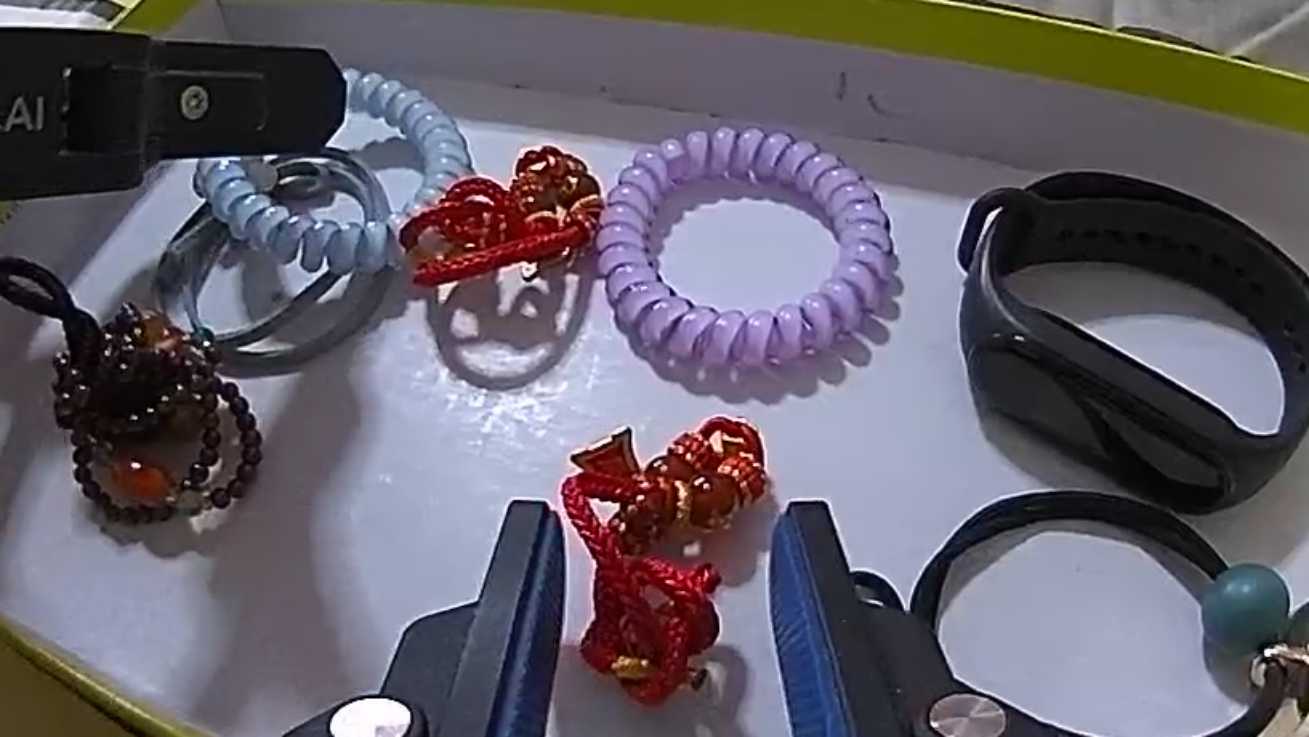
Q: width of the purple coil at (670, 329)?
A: 5.1 cm
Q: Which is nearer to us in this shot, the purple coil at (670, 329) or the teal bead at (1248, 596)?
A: the teal bead
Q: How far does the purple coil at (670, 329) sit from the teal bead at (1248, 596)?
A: 9.8 cm
